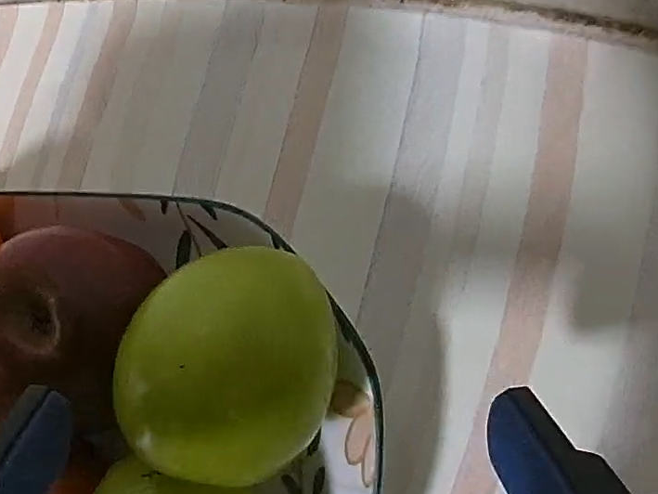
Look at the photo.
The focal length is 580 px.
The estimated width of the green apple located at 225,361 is forty-nine millimetres.
